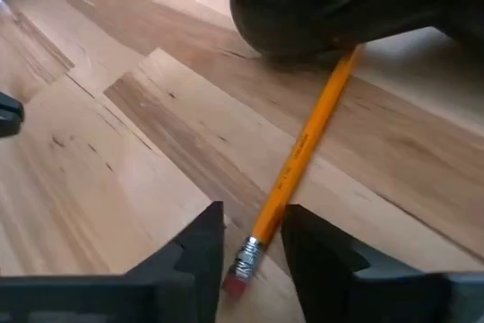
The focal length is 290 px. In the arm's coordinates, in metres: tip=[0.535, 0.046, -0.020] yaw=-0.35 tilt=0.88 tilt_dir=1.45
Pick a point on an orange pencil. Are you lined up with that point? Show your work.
Orange pencil: pixel (300, 156)
Spot straight below the gripper: (257, 211)
Offset right in the picture ≈ 0.018 m
Offset up in the picture ≈ 0.011 m
Picture right, in the arm's axes = (cos(yaw), sin(yaw)) = (cos(-0.35), sin(-0.35)) = (0.939, -0.343)
Picture up, in the arm's axes = (-sin(yaw), cos(yaw)) = (0.343, 0.939)
Move = offset right × picture right + offset up × picture up = 0.018 × (0.939, -0.343) + 0.011 × (0.343, 0.939) = (0.021, 0.004) m
New position = tip + move = (0.535, 0.046) + (0.021, 0.004) = (0.556, 0.050) m
Distance to move = √(0.021² + 0.004²) = 0.021 m
Lined up (within 0.02 m)? 0.021 ≥ 0.02, so no
